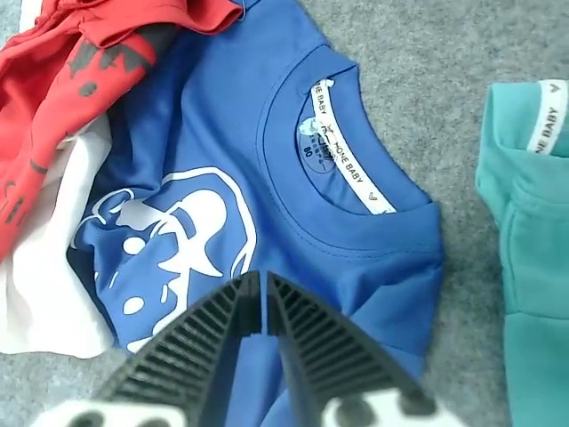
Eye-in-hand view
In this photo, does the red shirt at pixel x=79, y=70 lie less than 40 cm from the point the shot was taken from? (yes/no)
yes
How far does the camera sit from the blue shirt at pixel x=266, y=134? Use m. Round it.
0.24 m
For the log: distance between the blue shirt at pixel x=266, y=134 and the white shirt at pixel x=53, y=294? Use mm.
149 mm
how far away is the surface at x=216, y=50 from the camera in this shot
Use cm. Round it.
26 cm
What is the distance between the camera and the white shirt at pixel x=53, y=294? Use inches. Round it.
9 in
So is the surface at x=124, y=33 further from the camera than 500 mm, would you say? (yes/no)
no
